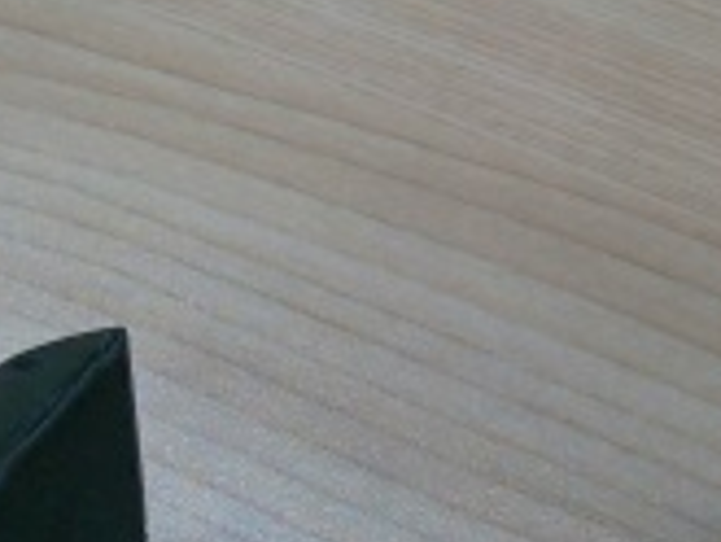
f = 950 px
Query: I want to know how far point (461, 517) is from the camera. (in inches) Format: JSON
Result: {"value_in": 4.5}
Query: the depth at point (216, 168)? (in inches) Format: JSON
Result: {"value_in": 5.8}
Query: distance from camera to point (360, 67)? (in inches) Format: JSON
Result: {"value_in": 6.4}
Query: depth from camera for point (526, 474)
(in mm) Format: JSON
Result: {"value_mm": 117}
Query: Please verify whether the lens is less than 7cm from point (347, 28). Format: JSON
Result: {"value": false}
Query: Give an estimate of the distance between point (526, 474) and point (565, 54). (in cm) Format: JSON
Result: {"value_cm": 7.9}
